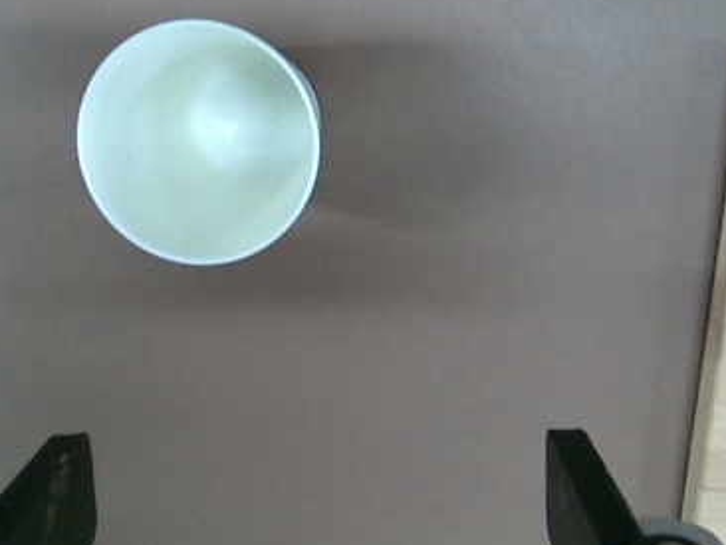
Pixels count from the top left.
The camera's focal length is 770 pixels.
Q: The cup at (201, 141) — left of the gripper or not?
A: yep
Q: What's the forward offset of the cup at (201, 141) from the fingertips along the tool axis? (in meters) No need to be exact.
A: 0.16 m.
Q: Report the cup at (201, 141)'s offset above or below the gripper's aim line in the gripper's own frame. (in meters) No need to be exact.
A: 0.05 m up.
